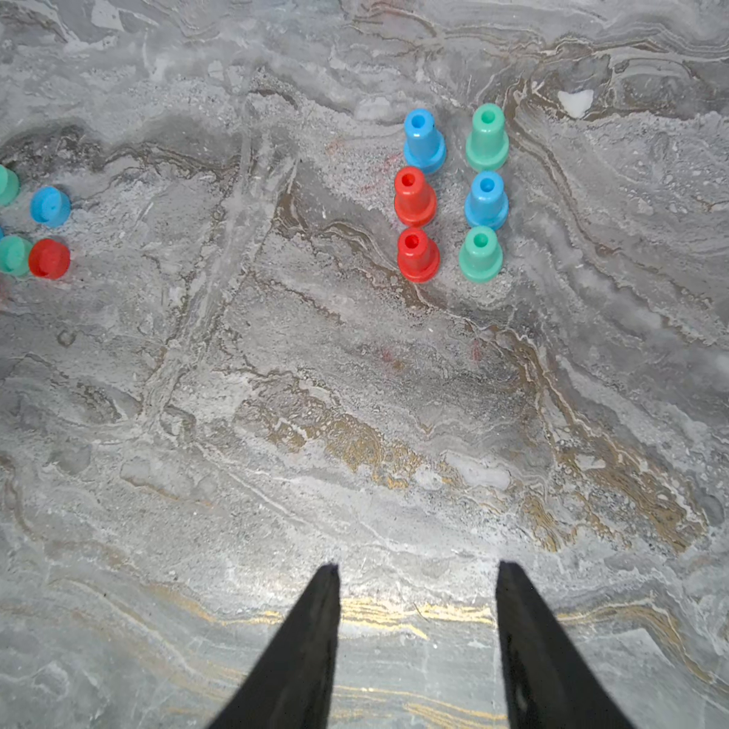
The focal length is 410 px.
**Question:** where's the green cap at (482, 256) from the tool tip, lateral vertical and depth
A rough figure will do. Tell me briefly.
**Answer:** 1 inch right, 1 inch up and 6 inches forward from the fingertips.

**Question:** Shift needed to aim at the round red plastic cap at (48, 259), excluding any forward motion? A rough figure will do. Tell me briefly.
**Answer:** Correction is 10 inches left and 1 inch up.

**Question:** From fingertips to the blue cap at (425, 150), what's the distance? A rough figure will do. Tell me briefly.
**Answer:** 9 inches away.

**Question:** Measured only along the gripper's pointing direction, how far away from the fingertips is the round red plastic cap at (48, 259)? A rough figure will do. Tell me briefly.
**Answer:** Approx. 9 inches.

